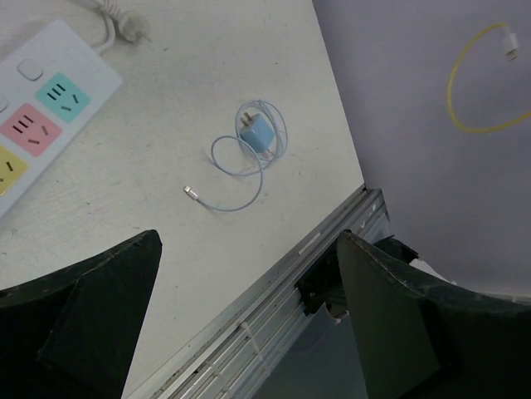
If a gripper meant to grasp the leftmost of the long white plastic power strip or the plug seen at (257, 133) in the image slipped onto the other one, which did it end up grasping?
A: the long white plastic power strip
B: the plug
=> B: the plug
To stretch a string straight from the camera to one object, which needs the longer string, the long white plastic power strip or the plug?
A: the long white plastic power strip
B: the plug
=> B: the plug
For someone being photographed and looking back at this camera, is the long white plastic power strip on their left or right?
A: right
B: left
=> A: right
